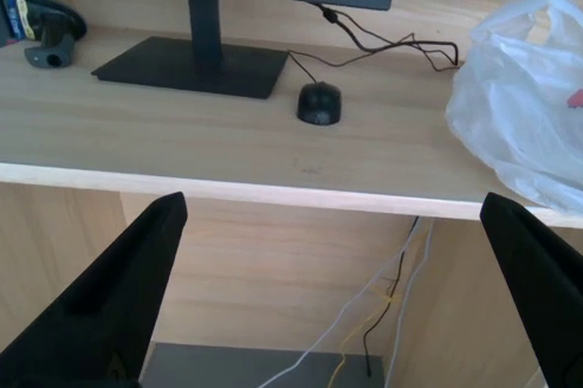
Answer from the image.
The mouse is approximately 5.1 centimeters in width.
Looking at the mouse and the bag at (567,114), the one further back is the mouse.
The segment joining the bag at (567,114) and the mouse at (321,102) has a length of 24.7 centimeters.
